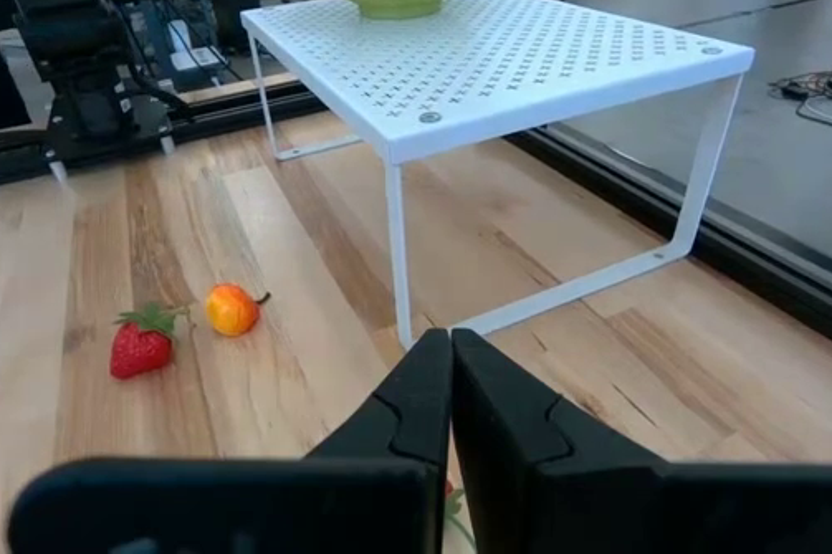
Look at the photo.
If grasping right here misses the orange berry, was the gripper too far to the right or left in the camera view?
right

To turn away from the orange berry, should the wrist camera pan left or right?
right

